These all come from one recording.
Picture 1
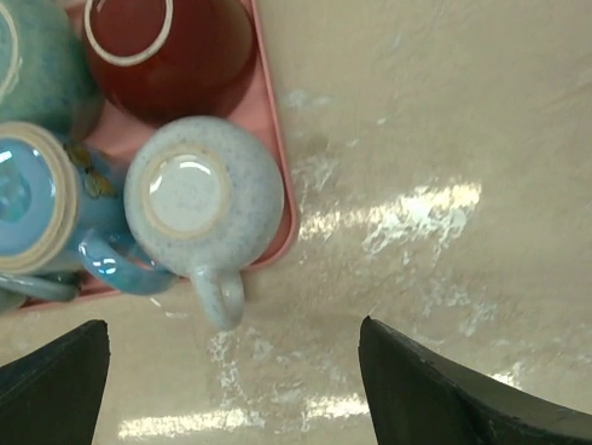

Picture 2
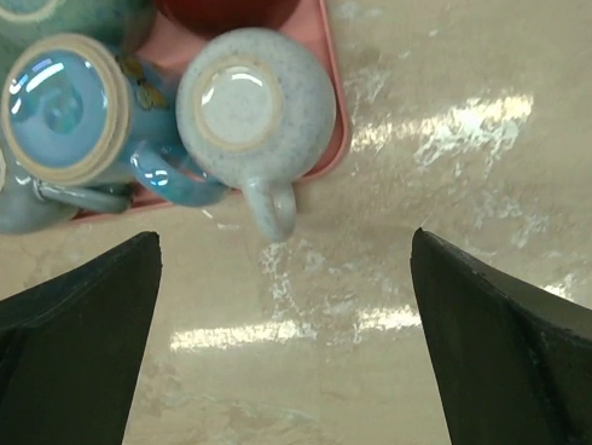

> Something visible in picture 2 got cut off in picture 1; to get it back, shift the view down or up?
down
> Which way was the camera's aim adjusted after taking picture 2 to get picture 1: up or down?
up
